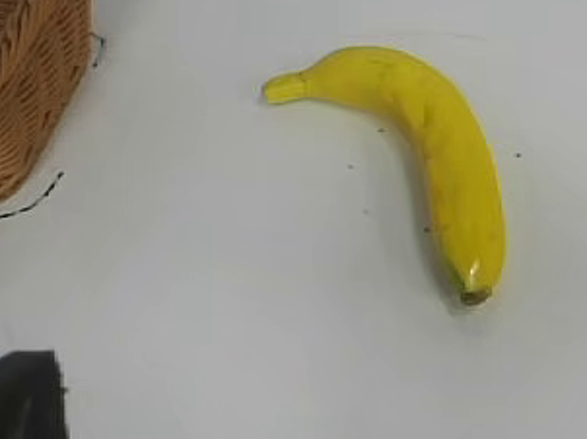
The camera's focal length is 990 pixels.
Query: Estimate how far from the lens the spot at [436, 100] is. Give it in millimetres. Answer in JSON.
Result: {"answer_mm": 474}
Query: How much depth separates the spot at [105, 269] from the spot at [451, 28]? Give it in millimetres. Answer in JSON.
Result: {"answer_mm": 88}
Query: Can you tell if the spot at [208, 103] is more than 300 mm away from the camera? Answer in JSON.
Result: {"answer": true}
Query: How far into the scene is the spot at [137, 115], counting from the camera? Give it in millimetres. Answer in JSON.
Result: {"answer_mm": 544}
